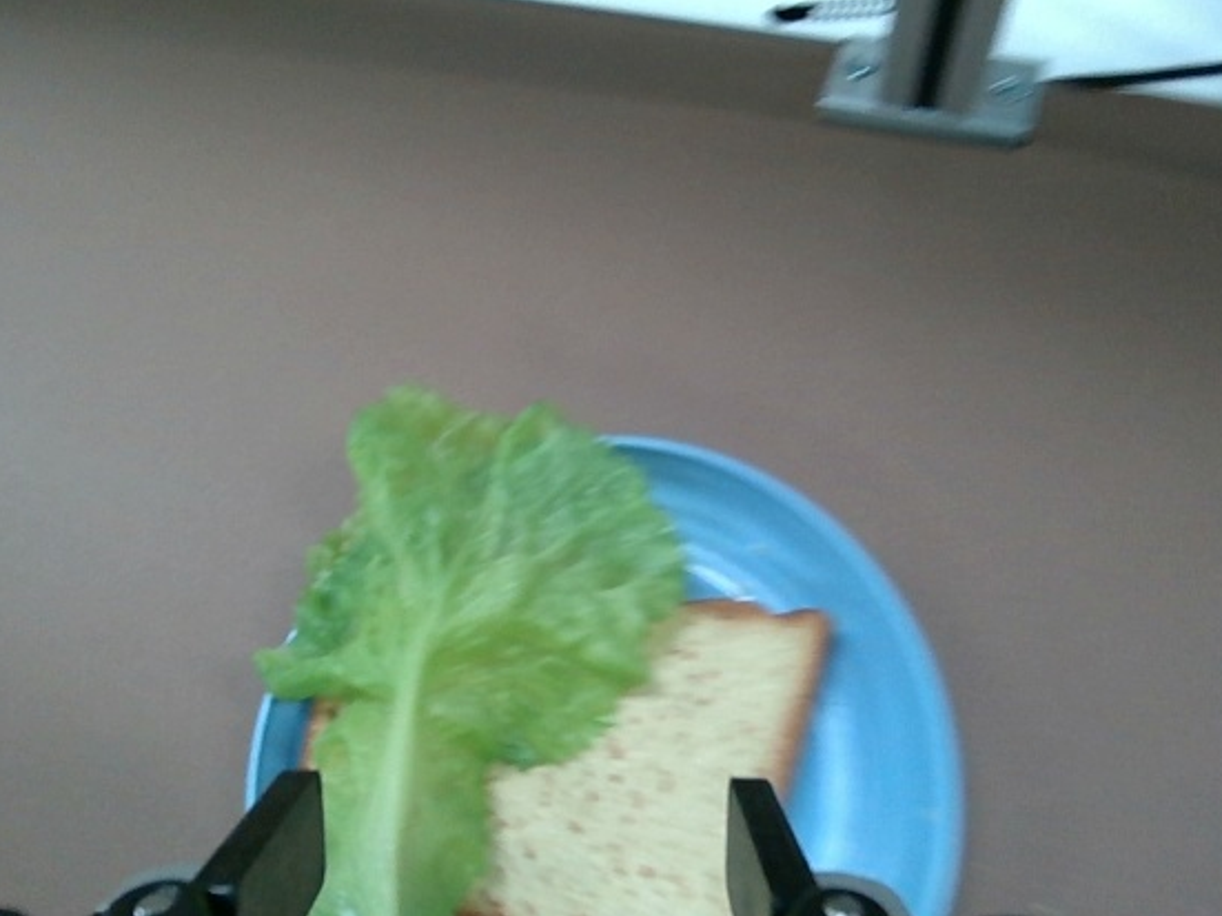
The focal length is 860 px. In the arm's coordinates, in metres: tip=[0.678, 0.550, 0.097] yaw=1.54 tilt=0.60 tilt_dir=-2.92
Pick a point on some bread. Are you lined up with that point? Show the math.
Bread: at (604, 886)
Where the gripper would land if lowered straight down: (593, 842)
Gap right in the picture ≈ 0.002 m
Gap up in the picture ≈ -0.011 m
Picture right, in the arm's axes = (cos(yaw), sin(yaw)) = (cos(1.54), sin(1.54)) = (0.031, 1.000)
Picture up, in the arm's axes = (-sin(yaw), cos(yaw)) = (-1.000, 0.031)
Move = gap right × picture right + gap up × picture up = 0.002 × (0.031, 1.000) + (-0.011) × (-1.000, 0.031) = (0.011, 0.002) m
Goal = tip + move = (0.678, 0.550) + (0.011, 0.002) = (0.689, 0.552) m
Distance to move = √(0.011² + 0.002²) = 0.011 m
Lined up (within 0.02 m)? 0.011 < 0.02, so yes
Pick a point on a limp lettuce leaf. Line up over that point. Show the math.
Limp lettuce leaf: at (484, 602)
Where the gripper would land if lowered straight down: (593, 842)
Gap right in the picture ≈ -0.025 m
Gap up in the picture ≈ 0.060 m
Picture right, in the arm's axes = (cos(yaw), sin(yaw)) = (cos(1.54), sin(1.54)) = (0.031, 1.000)
Picture up, in the arm's axes = (-sin(yaw), cos(yaw)) = (-1.000, 0.031)
Move = gap right × picture right + gap up × picture up = -0.025 × (0.031, 1.000) + 0.060 × (-1.000, 0.031) = (-0.061, -0.023) m
Goal = tip + move = (0.678, 0.550) + (-0.061, -0.023) = (0.617, 0.527) m
Distance to move = √((-0.061)² + (-0.023)²) = 0.065 m
Lined up before the move (within 0.02 m)? 0.065 ≥ 0.02, so no
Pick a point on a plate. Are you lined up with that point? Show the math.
Plate: at (874, 803)
Where the gripper would land if lowered straight down: (593, 842)
Gap right in the picture ≈ 0.077 m
Gap up in the picture ≈ 0.008 m
Picture right, in the arm's axes = (cos(yaw), sin(yaw)) = (cos(1.54), sin(1.54)) = (0.031, 1.000)
Picture up, in the arm's axes = (-sin(yaw), cos(yaw)) = (-1.000, 0.031)
Move = gap right × picture right + gap up × picture up = 0.077 × (0.031, 1.000) + 0.008 × (-1.000, 0.031) = (-0.006, 0.077) m
Goal = tip + move = (0.678, 0.550) + (-0.006, 0.077) = (0.672, 0.627) m
Distance to move = √((-0.006)² + 0.077²) = 0.077 m
Lined up (within 0.02 m)? 0.077 ≥ 0.02, so no
